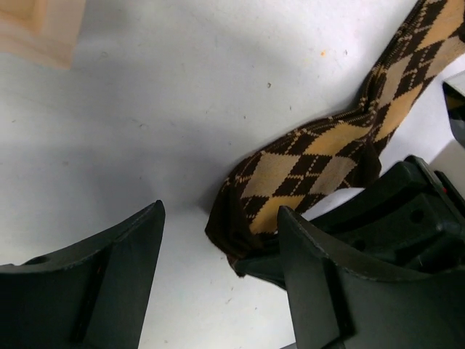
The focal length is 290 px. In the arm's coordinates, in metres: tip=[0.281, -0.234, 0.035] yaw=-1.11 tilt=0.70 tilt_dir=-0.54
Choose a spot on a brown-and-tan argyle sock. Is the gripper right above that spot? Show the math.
Brown-and-tan argyle sock: pixel (328, 155)
Spot straight below the gripper: (196, 188)
Offset right in the image: about 0.100 m
Offset up in the image: about -0.001 m
Image right, in the arm's axes = (cos(yaw), sin(yaw)) = (cos(-1.11), sin(-1.11)) = (0.445, -0.896)
Image up, in the arm's axes = (-sin(yaw), cos(yaw)) = (0.896, 0.445)
Move = offset right * image right + offset up * image up = 0.100 * (0.445, -0.896) + (-0.001) * (0.896, 0.445) = (0.044, -0.090) m
Target = tip + move = (0.281, -0.234) + (0.044, -0.090) = (0.325, -0.324) m
Length of the move = sqrt(0.044^2 + (-0.090)^2) = 0.100 m
Lined up (within 0.02 m)? 0.100 >= 0.02, so no
